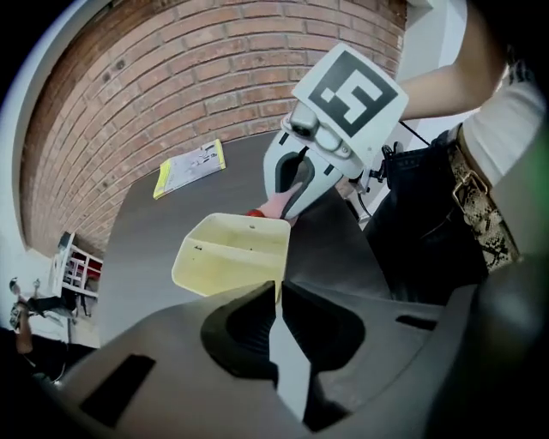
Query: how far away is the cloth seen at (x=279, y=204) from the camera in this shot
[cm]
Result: About 16.7 centimetres.
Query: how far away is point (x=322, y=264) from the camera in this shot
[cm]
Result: About 20.9 centimetres.
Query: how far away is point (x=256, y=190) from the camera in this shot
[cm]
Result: About 30.8 centimetres.
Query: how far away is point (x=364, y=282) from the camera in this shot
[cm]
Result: About 18.3 centimetres.
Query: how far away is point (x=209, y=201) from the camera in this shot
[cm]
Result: About 30.5 centimetres.
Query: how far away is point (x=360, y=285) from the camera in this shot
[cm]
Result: About 18.1 centimetres.
